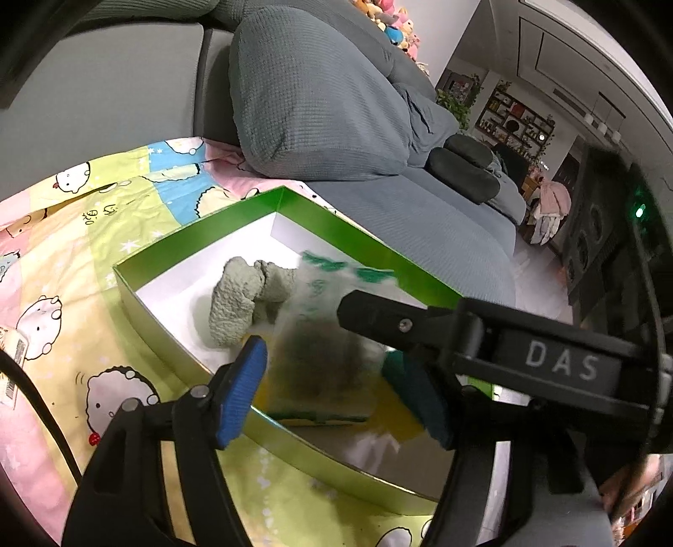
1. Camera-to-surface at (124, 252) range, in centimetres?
Approximately 21.1cm
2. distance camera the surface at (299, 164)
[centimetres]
Approximately 40.7cm
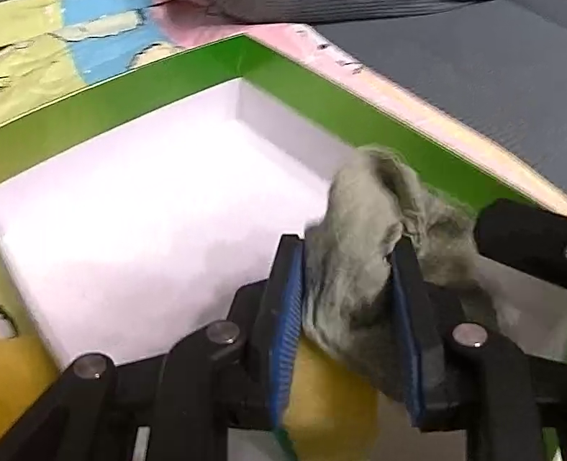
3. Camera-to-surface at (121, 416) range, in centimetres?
Approximately 7.6cm
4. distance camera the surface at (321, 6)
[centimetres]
Approximately 43.6cm
